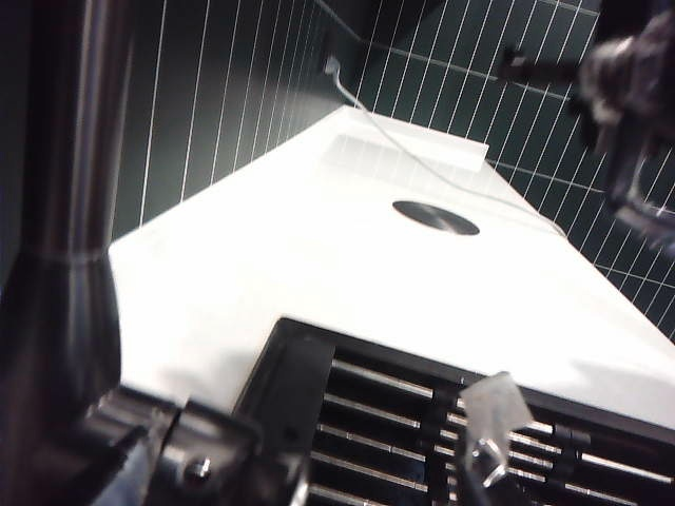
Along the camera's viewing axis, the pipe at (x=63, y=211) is 5.3 in out.
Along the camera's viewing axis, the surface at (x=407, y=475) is 14.8 in out.
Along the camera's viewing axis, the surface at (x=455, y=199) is 42.5 in out.
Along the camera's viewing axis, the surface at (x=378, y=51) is 70.2 in out.
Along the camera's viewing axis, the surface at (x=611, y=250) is 76.0 in out.
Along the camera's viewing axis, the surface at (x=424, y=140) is 72.4 in out.
